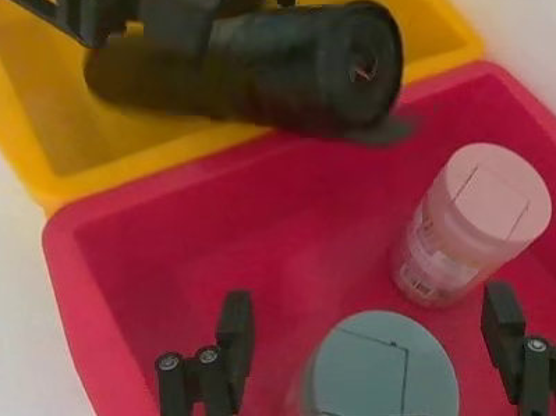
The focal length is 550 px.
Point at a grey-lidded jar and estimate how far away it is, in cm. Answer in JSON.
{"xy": [379, 369], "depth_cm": 17.4}
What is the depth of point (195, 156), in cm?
21.4
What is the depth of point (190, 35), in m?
0.156
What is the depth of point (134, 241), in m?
0.216
